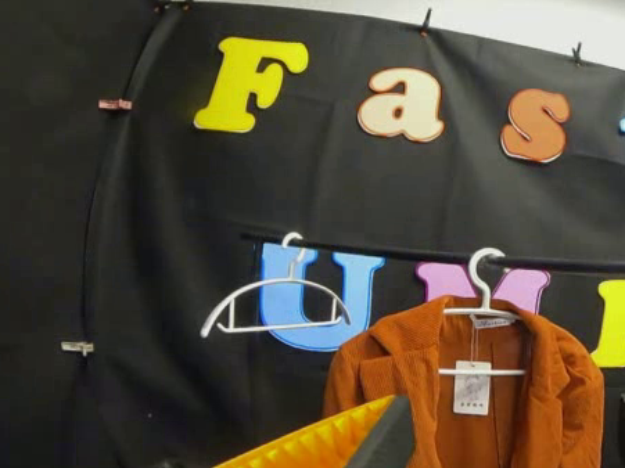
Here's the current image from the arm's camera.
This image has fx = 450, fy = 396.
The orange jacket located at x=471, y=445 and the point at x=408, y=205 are 0.734m apart.
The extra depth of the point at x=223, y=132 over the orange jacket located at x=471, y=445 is 0.683m.
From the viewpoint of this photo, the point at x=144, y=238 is 1.251m away.
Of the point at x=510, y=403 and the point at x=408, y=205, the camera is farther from the point at x=408, y=205.
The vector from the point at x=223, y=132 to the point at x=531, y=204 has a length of 0.900m.
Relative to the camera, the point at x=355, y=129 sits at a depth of 1.193m.
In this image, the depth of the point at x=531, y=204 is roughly 1.072m.
